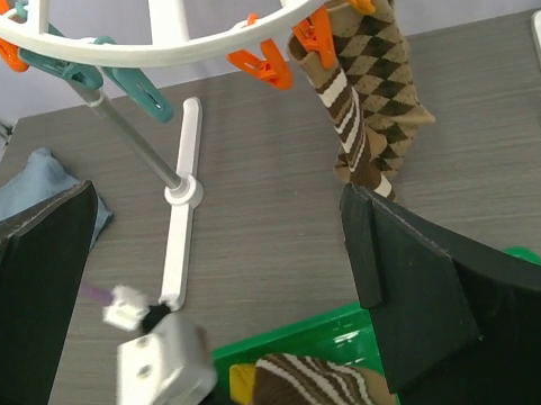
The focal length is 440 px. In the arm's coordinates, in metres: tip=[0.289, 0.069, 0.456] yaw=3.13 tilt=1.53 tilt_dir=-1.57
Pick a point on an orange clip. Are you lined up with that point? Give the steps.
Orange clip: pixel (271, 70)
Where the gripper would land if lowered vertically: (386, 389)
Gap right in the image ≈ -0.001 m
Gap up in the image ≈ 0.146 m
Image right, in the arm's axes = (cos(yaw), sin(yaw)) = (cos(3.13), sin(3.13)) = (-1.000, 0.012)
Image up, in the arm's axes = (-sin(yaw), cos(yaw)) = (-0.012, -1.000)
Move = gap right * image right + gap up * image up = -0.001 * (-1.000, 0.012) + 0.146 * (-0.012, -1.000) = (-0.001, -0.146) m
Target = tip + move = (0.289, 0.069) + (-0.001, -0.146) = (0.288, -0.077) m
Distance to move = sqrt((-0.001)^2 + (-0.146)^2) = 0.146 m
Lined up (within 0.02 m)? 0.146 >= 0.02, so no
